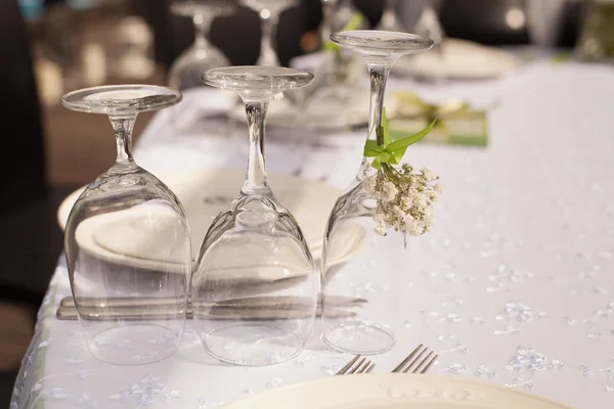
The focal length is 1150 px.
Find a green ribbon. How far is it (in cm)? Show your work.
Location: (434, 108)
Opposite edges: (398, 100), (472, 110)
Span in the image = sqrt((472 - 398)^2 + (110 - 100)^2) = 75 px
True span: about 7.9 cm
Depth = focal length * true span / span in the image = 1150 * 7.9 / 75 = 121.1 cm
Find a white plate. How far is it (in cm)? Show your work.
Location: (211, 202)
Opposite edges: (57, 215), (361, 227)
Span in the image = sqrt((361 - 57)^2 + (227 - 215)^2) = 304 px
True span: about 24.5 cm
Depth = focal length * true span / span in the image = 1150 * 24.5 / 304 = 92.7 cm
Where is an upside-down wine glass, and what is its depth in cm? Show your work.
Location: (358, 223)
Opposite edges: (355, 352), (380, 33)
Span in the image = sqrt((380 - 355)^2 + (352 - 33)^2) = 320 px
True span: about 21.9 cm
Depth = focal length * true span / span in the image = 1150 * 21.9 / 320 = 78.7 cm
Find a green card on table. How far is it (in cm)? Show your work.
Location: (446, 125)
Opposite edges: (389, 120), (487, 130)
Span in the image = sqrt((487 - 389)^2 + (130 - 120)^2) = 99 px
True span: about 10.2 cm
Depth = focal length * true span / span in the image = 1150 * 10.2 / 99 = 118.5 cm
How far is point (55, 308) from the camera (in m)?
0.801
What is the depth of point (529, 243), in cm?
91.7
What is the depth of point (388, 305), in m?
0.808
